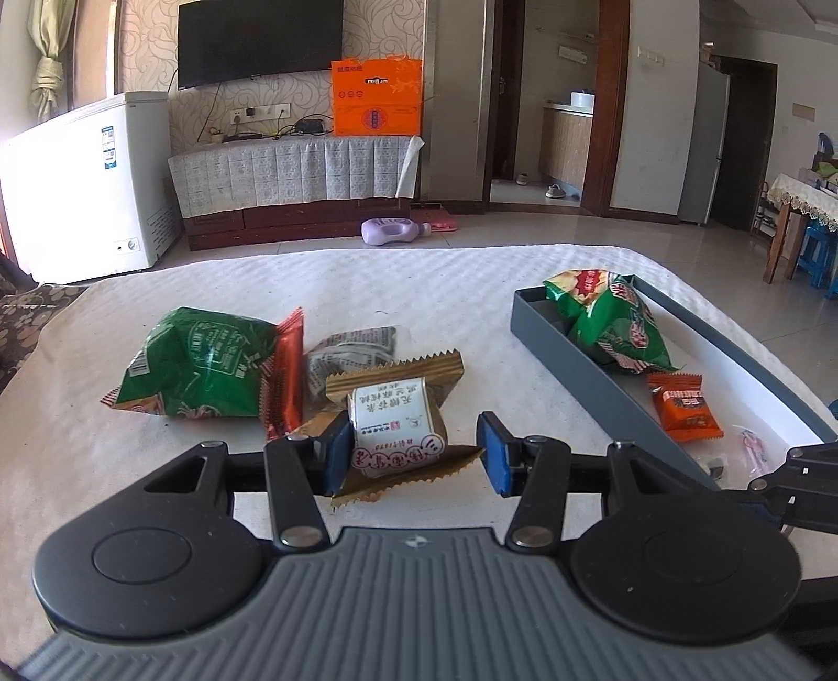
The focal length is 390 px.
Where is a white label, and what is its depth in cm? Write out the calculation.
Pixel: (397, 438)
Opposite edges: (383, 383), (401, 470)
Span in the image = sqrt((401 - 383)**2 + (470 - 383)**2) = 89 px
Actual span ~ 3.0 cm
Distance = focal length * actual span / span in the image = 390 * 3.0 / 89 = 13.1 cm
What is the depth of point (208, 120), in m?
1.758
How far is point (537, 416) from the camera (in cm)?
27.4
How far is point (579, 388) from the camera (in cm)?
28.3
